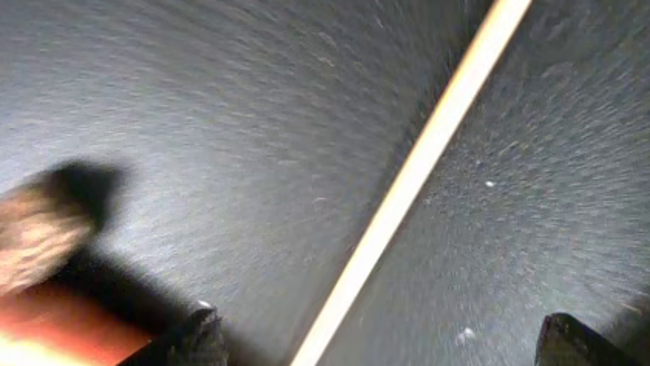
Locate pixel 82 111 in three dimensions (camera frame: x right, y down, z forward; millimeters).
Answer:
(-82, -25, 179)

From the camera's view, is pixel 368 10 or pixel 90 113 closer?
pixel 368 10

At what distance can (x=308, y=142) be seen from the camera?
15.7cm

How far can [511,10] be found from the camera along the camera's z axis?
0.407 ft

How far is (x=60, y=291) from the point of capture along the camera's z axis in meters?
0.198

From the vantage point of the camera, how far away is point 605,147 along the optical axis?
130 millimetres

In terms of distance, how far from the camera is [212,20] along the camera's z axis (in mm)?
152

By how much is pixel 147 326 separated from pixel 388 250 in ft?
0.340

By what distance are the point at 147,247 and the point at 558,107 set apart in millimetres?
150

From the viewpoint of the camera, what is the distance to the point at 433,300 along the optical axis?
165mm

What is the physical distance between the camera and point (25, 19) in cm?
17.2

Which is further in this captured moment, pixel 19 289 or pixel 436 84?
pixel 19 289

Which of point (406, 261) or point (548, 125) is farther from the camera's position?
point (406, 261)

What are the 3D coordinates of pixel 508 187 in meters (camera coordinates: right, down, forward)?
(0.054, 0.001, 0.143)

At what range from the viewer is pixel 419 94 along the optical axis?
14.1 cm

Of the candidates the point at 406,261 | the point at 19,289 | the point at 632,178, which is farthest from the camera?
the point at 19,289

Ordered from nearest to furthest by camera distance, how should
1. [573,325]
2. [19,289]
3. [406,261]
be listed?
[573,325]
[406,261]
[19,289]

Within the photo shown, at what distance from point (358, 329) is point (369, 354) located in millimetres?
11

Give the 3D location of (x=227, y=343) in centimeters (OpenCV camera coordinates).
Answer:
(-3.6, 6.1, 20.0)

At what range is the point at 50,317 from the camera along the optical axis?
194 mm

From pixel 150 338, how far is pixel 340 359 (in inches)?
2.93

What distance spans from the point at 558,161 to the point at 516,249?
31 mm

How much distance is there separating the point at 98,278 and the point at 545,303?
0.165 metres
